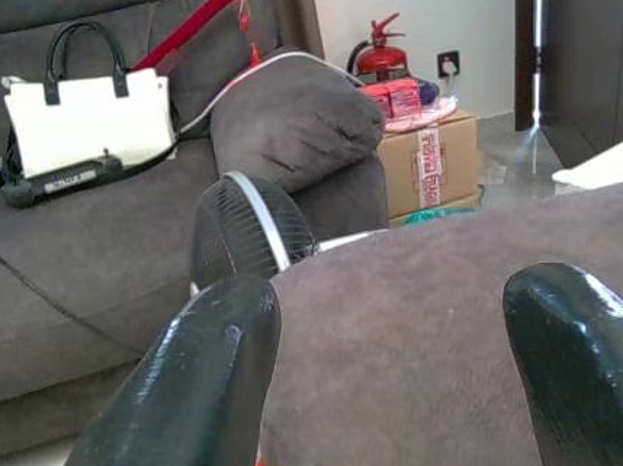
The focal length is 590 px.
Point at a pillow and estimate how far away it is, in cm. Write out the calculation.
Pixel: (296, 122)
Edges: (218, 160), (358, 90)
Size in pixels = √((358 - 218)² + (160 - 90)²) = 157 px
True size ≈ 25.0 cm
Distance = focal length × true size / size in pixels = 590 × 25.0 / 157 = 93.9 cm
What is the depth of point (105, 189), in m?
1.022
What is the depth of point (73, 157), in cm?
109.4
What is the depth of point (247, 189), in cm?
68.0
